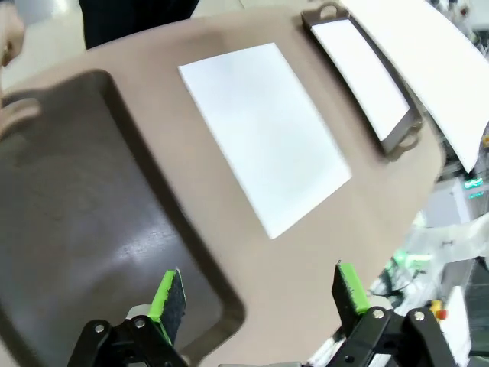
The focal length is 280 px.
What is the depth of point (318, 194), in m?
0.46
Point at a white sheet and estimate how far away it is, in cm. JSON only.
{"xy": [276, 141], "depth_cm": 43.7}
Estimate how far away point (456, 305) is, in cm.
84.1
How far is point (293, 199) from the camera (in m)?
0.43
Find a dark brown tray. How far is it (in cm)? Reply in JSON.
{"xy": [94, 225], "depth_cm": 29.0}
